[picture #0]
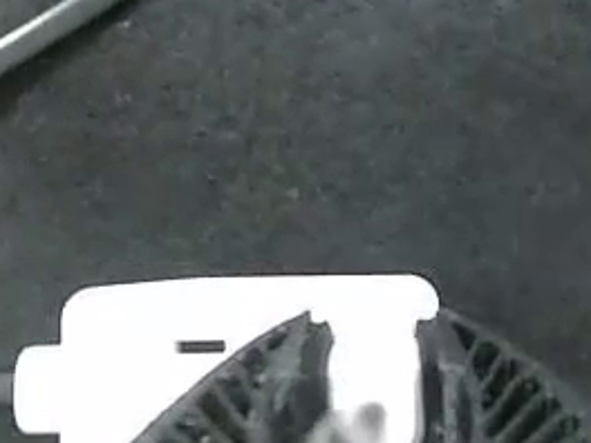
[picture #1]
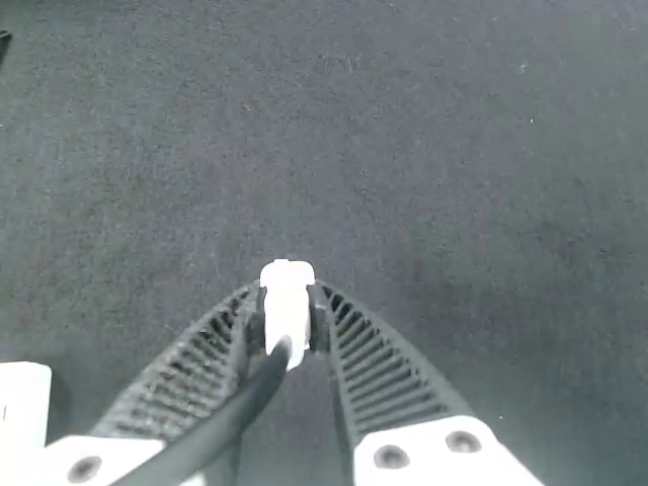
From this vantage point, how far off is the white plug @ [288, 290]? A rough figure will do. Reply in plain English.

Estimated at 122 mm.

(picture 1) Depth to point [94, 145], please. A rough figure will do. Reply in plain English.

It's about 237 mm away.

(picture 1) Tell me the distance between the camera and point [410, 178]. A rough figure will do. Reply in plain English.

Around 234 mm.

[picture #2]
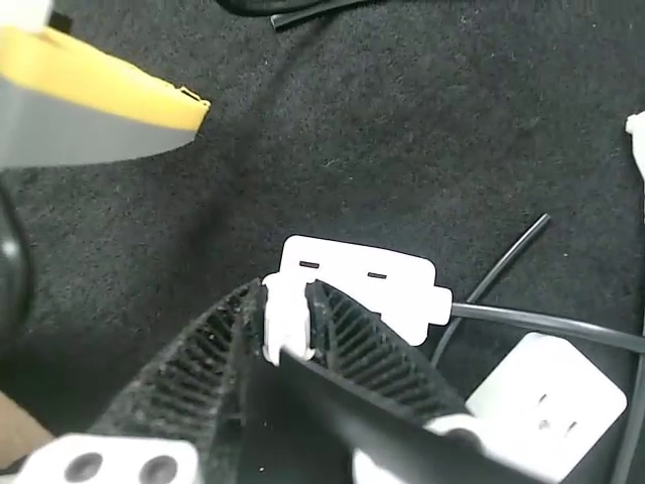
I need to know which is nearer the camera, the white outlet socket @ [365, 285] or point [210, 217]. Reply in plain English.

Looks like the white outlet socket @ [365, 285].

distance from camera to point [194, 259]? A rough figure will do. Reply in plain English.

About 165 mm.

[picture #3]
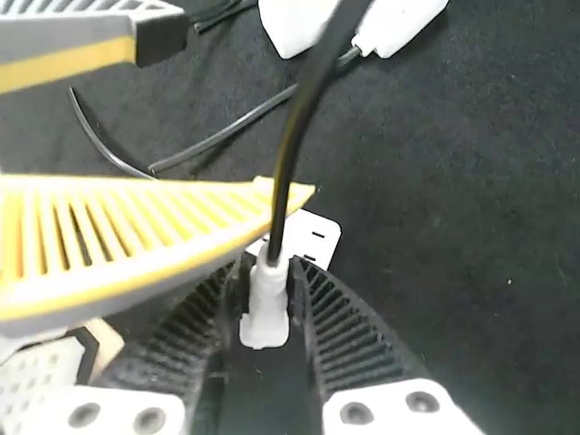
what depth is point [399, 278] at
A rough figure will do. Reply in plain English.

Roughly 210 mm.

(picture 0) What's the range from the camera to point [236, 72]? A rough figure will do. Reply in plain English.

I'd estimate 154 mm.

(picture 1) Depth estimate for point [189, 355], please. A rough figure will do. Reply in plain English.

Its depth is about 98 mm.

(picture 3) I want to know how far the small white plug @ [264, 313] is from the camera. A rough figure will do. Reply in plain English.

That's 124 mm.

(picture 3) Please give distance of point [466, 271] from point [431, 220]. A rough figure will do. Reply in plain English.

That's roughly 30 mm.

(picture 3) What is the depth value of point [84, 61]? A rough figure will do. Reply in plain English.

Around 104 mm.

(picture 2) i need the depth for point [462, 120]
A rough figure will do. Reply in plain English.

167 mm.

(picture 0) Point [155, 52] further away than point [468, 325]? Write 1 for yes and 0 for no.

1

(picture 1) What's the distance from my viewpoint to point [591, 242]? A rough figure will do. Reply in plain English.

224 mm.

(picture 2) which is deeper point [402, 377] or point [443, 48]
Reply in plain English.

Point [443, 48] is farther.

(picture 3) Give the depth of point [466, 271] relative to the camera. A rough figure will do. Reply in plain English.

It's about 208 mm away.

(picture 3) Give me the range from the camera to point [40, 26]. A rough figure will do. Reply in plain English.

90 mm, roughly.

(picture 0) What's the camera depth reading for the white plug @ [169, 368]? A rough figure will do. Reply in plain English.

About 138 mm from the camera.

